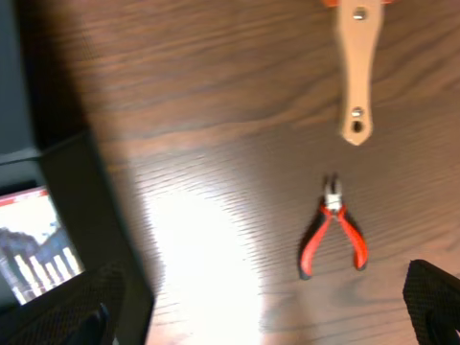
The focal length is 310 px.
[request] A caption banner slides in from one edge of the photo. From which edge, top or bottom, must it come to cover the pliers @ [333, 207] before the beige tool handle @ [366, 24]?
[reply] bottom
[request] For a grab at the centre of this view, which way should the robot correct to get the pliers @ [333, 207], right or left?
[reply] right
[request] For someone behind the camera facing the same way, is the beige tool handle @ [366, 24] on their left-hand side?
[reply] no
